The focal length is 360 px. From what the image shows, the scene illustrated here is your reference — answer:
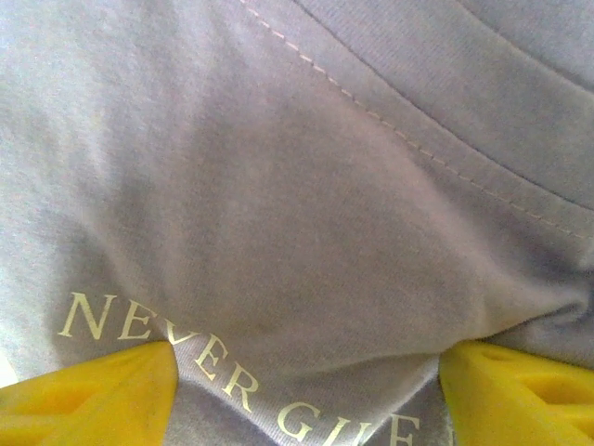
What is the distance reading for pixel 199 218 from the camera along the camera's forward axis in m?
0.082

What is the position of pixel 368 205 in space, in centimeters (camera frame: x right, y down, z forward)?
(1.5, -0.4, 7.7)

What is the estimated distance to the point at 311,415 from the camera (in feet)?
0.291

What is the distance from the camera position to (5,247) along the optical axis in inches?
3.48

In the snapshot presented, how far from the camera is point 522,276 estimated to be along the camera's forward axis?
76 mm

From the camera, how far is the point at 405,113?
0.075 meters

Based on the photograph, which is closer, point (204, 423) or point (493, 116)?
point (493, 116)

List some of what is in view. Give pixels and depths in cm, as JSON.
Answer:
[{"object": "t-shirt", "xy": [297, 185], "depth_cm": 7.9}]

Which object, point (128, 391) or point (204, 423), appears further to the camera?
point (204, 423)

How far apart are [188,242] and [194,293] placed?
0.012m

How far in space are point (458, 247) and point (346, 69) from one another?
44 millimetres

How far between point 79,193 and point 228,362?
0.056 metres

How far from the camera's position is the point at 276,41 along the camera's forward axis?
78 mm

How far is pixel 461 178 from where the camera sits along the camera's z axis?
7.5 centimetres

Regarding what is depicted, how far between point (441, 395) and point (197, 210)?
74 millimetres

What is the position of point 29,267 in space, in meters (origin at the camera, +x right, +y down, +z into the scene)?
(-0.068, 0.011, 0.089)

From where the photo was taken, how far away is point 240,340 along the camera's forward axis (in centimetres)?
8.8
